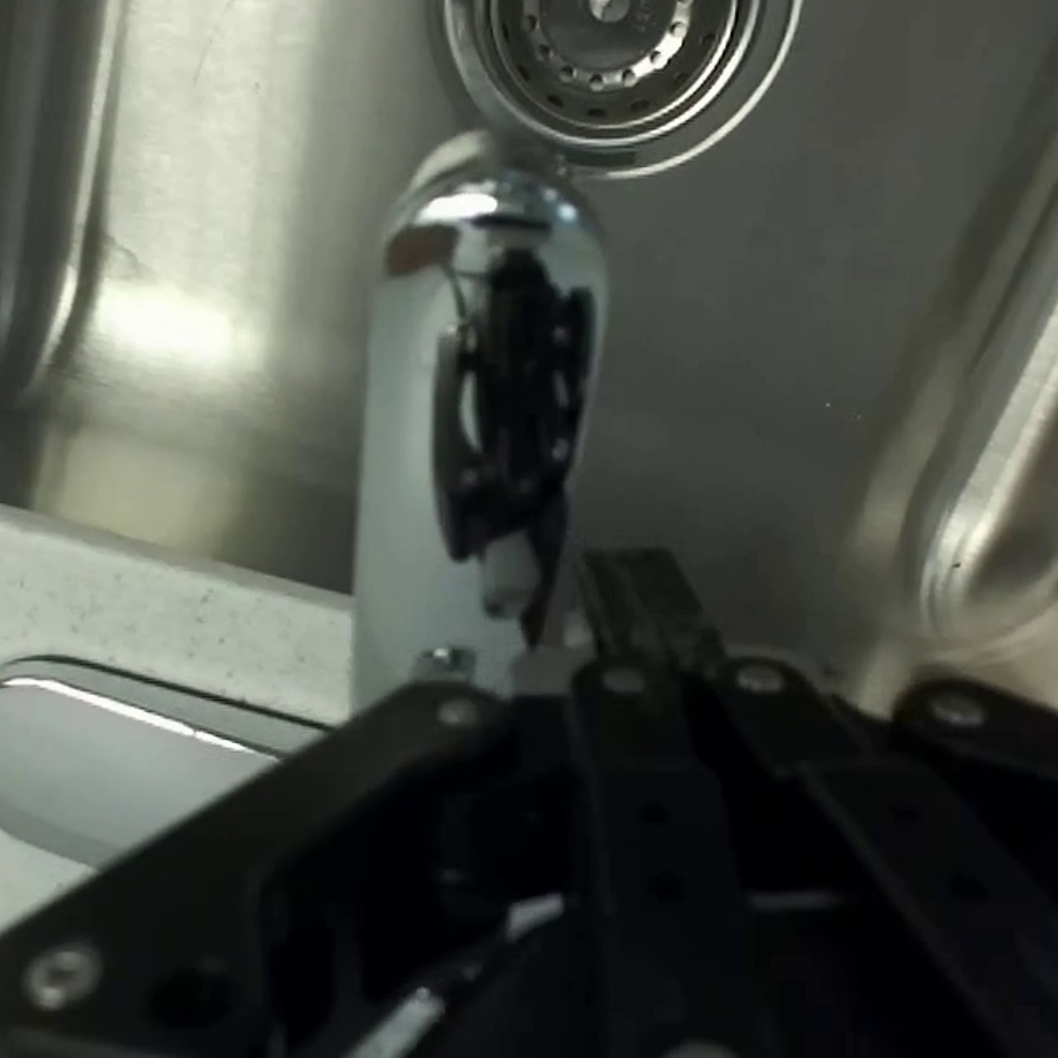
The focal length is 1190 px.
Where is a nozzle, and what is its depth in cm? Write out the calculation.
Location: (414, 409)
Endpoints: (364, 417), (583, 439)
Apparent size = √((583 − 364)² + (439 − 417)²) = 220 px
Real size ≈ 2.6 cm
Distance = focal length × real size / apparent size = 1190 × 2.6 / 220 = 14.1 cm
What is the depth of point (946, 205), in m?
0.408
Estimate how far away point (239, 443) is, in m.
0.432
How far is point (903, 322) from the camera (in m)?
0.423
